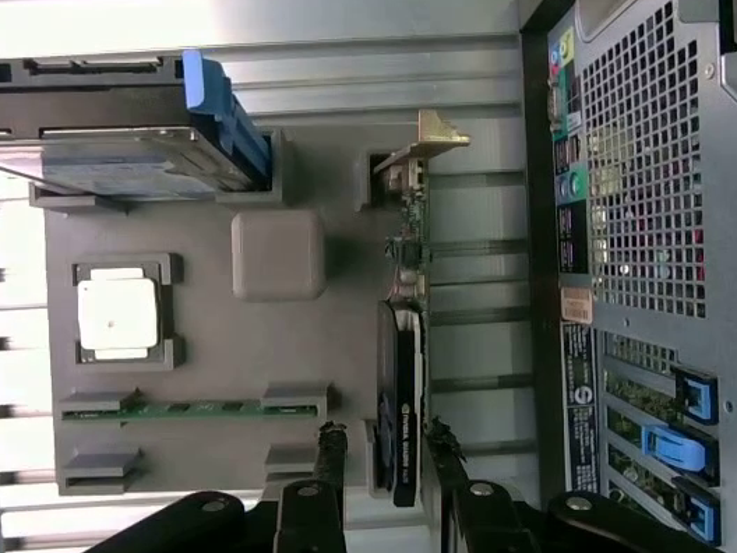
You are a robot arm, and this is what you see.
- Which is farther away in this picture, the PC case at (x=641, y=219) or the grey tray at (x=211, y=344)?
= grey tray
- How far is the gpu at (x=398, y=395) from where the picture was taken? Answer in m. Number only.
= 0.241
- Is the gap between the camera and the point at (x=589, y=161) smaller than 0.1 m? Answer yes or no.
= No
- Depth estimate for the point at (x=7, y=261), please. Answer in m. Number only.
= 0.314
- how about the point at (x=106, y=113), is it farther than 0.08 m from the camera
Answer yes or no.
= Yes
- I need the actual distance from the PC case at (x=641, y=219) to the gpu at (x=398, y=395), not the on-screen one. Answer in m. Number only.
= 0.123
